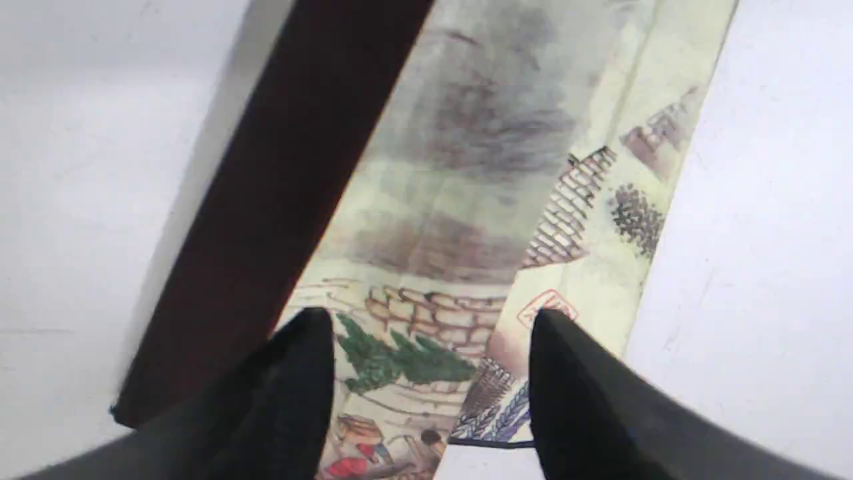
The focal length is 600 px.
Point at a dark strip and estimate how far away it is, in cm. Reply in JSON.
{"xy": [344, 42], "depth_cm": 10.8}
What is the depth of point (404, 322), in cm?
13.5
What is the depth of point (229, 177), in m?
0.12
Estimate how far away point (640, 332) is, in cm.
18.9
